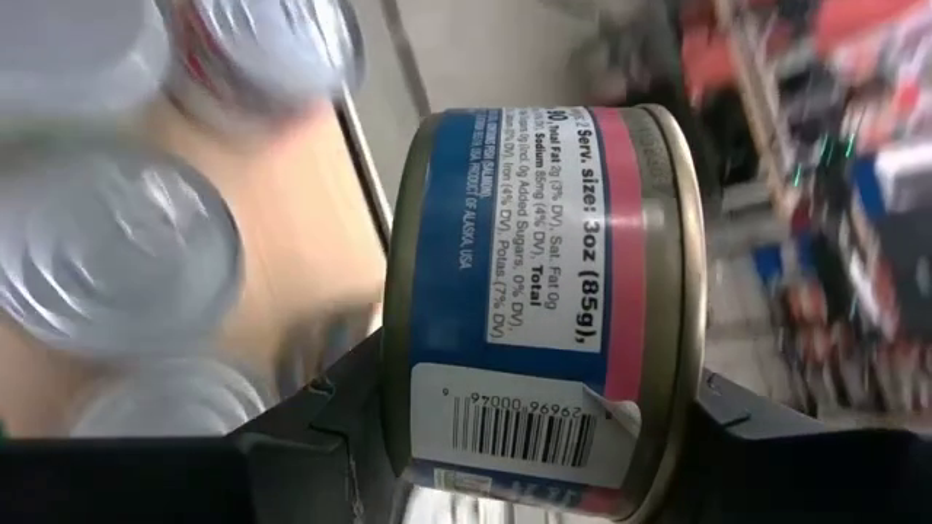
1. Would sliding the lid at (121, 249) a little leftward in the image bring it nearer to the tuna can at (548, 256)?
no
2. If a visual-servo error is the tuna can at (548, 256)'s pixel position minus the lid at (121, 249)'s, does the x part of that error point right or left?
right
